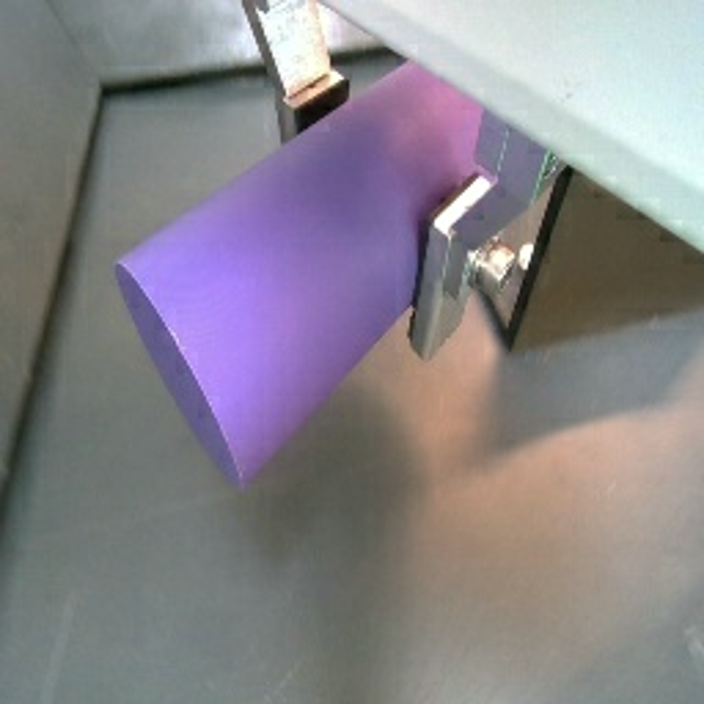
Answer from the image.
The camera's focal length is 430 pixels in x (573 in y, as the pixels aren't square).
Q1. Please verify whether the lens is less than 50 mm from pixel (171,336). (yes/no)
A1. no

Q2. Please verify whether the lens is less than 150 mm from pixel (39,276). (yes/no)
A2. no

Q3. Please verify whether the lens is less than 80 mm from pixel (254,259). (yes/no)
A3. no

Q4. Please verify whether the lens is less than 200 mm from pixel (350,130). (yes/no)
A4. yes

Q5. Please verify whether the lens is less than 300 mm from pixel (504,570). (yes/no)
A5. yes

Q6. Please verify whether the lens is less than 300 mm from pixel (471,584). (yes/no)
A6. yes

